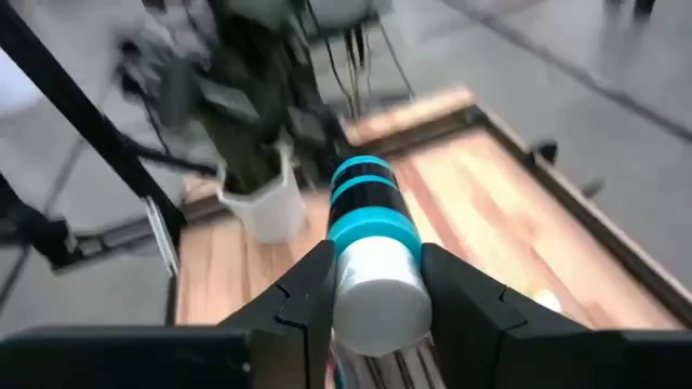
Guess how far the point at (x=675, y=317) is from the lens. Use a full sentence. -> From the lens, the point at (x=675, y=317) is about 47.5cm away.
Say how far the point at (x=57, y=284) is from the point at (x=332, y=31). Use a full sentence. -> A string stretched from the point at (x=57, y=284) to the point at (x=332, y=31) would measure 203.4cm.
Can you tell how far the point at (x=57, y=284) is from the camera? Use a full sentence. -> As far as I can tell, the point at (x=57, y=284) is 193.3cm from the camera.
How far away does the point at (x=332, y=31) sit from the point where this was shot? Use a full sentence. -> The range from the camera to the point at (x=332, y=31) is 110.5cm.
